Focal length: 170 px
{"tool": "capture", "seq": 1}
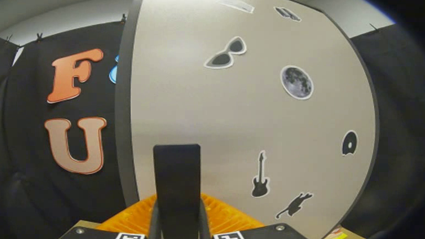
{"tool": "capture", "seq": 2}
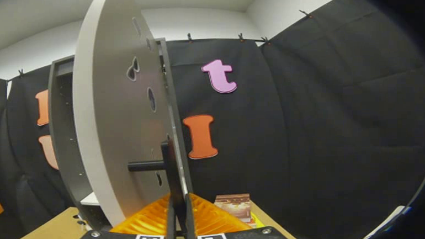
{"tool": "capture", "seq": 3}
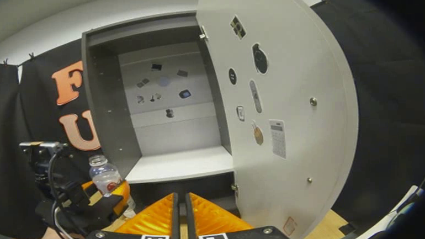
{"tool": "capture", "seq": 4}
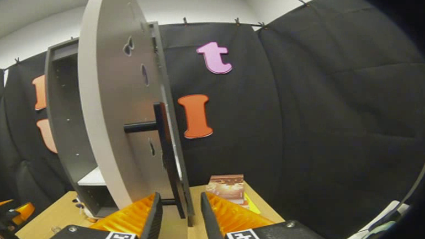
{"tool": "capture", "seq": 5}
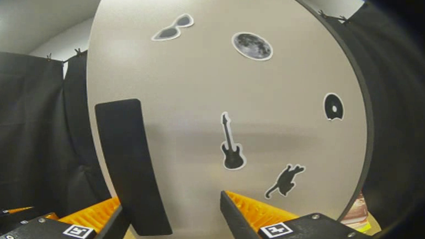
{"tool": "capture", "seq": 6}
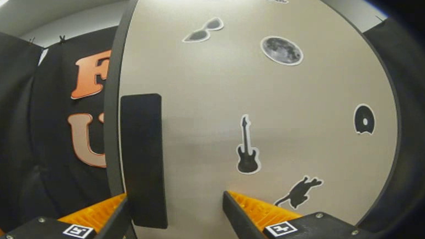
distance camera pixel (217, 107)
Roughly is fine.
0.14 meters
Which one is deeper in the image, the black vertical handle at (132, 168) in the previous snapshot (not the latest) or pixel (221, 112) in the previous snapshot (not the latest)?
pixel (221, 112) in the previous snapshot (not the latest)
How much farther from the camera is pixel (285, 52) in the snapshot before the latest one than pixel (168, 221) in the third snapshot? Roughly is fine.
0.08 meters
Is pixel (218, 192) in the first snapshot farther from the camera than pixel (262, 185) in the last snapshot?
yes
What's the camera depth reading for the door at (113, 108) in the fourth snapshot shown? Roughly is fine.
0.11 meters
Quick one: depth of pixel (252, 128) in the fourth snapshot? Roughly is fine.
0.91 meters
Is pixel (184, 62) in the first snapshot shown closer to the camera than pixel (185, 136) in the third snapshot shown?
yes
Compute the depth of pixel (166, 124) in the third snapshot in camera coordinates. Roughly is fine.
0.74 meters
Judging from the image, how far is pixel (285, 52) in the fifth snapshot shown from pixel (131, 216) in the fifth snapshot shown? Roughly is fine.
0.24 meters
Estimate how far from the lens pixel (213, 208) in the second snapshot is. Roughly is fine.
0.11 meters
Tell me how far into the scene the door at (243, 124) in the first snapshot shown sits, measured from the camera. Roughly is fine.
0.17 meters
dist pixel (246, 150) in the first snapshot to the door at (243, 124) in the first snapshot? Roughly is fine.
0.03 meters
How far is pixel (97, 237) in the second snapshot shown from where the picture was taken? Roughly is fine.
0.04 meters
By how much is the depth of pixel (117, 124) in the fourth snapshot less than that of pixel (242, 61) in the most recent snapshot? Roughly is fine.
0.03 meters
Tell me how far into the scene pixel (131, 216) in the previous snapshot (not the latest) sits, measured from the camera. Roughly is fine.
0.10 meters
